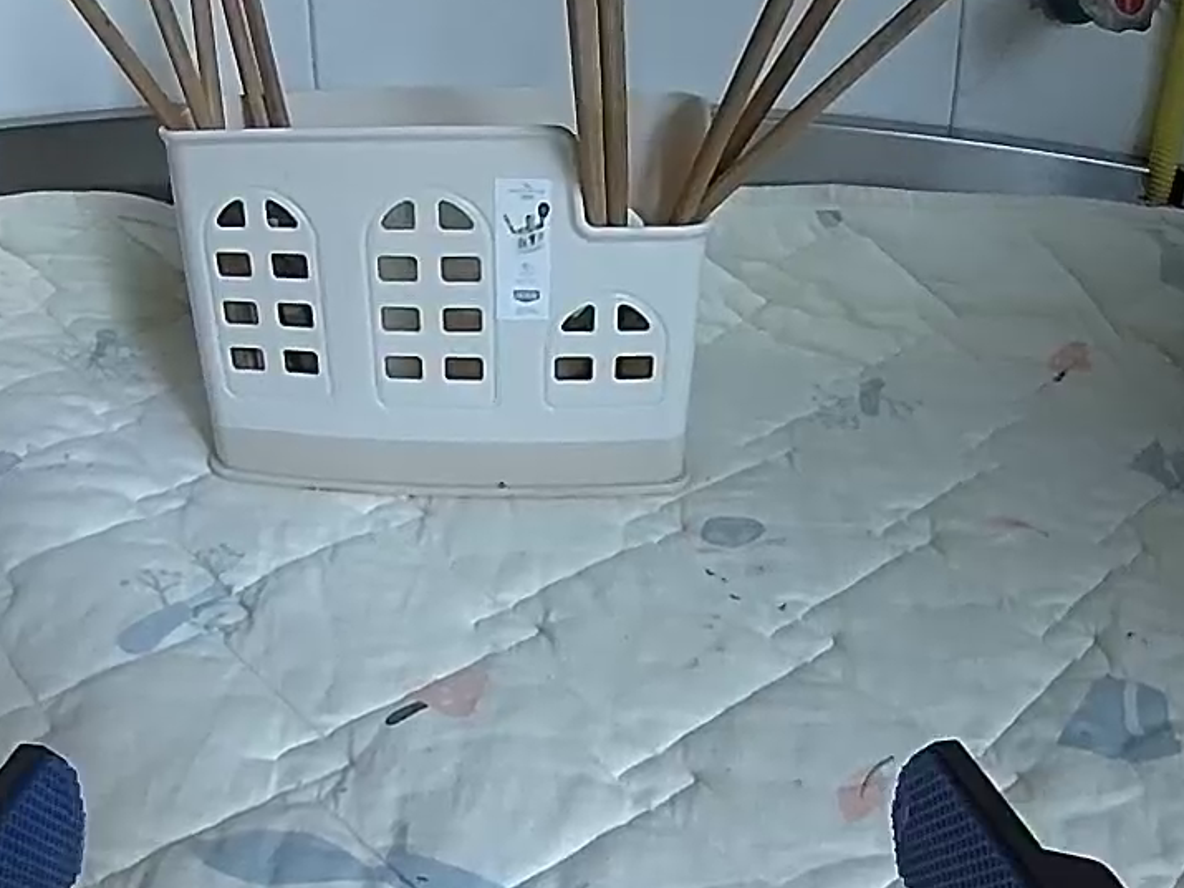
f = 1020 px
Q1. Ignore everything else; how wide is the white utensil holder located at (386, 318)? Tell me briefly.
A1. The estimated width of the white utensil holder located at (386, 318) is 18.8 cm.

